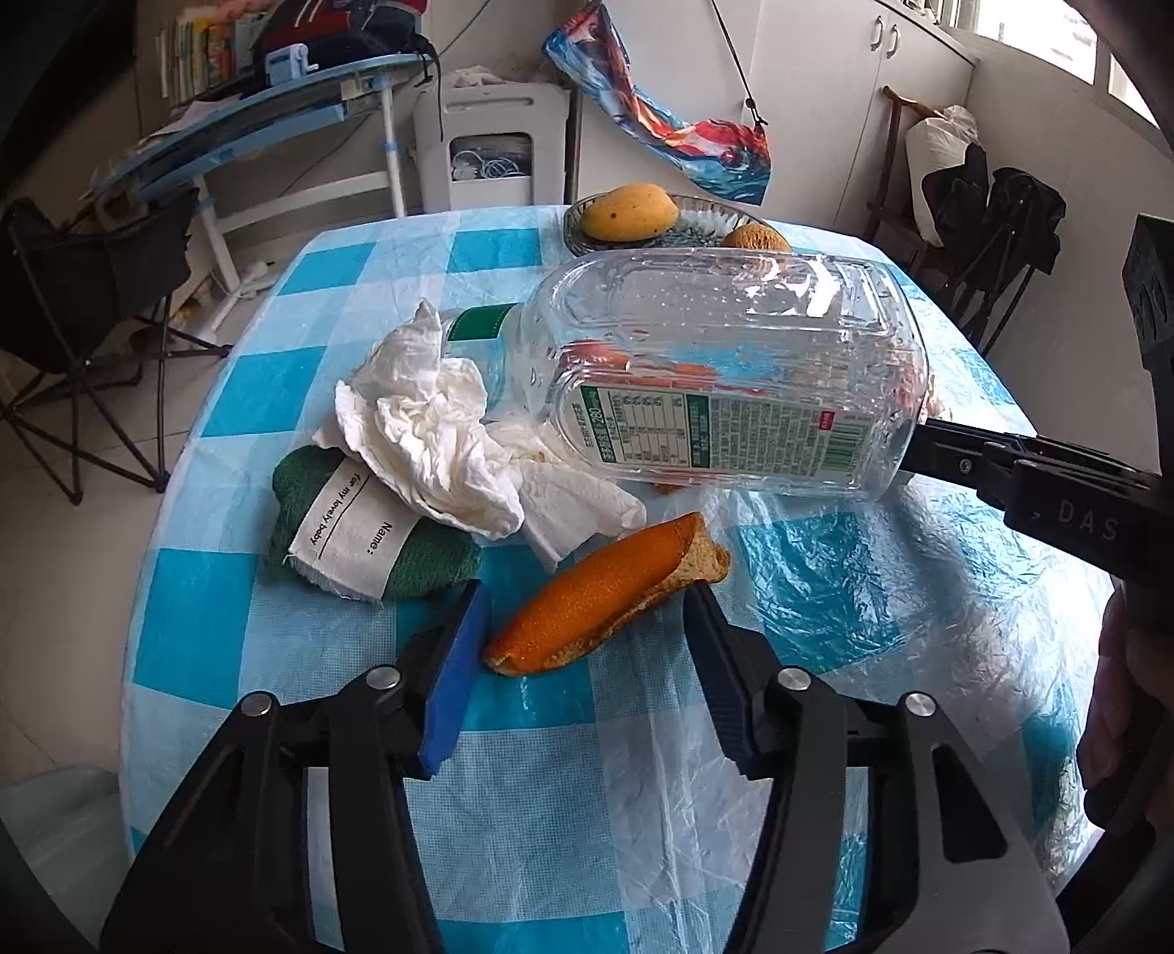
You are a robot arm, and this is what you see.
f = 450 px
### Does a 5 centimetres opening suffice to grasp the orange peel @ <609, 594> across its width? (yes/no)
yes

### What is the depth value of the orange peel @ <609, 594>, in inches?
roughly 4.5 inches

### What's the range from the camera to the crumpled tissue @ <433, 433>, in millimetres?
roughly 107 millimetres

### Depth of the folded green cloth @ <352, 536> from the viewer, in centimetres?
roughly 11.0 centimetres

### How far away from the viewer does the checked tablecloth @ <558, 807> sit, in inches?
roughly 3.7 inches

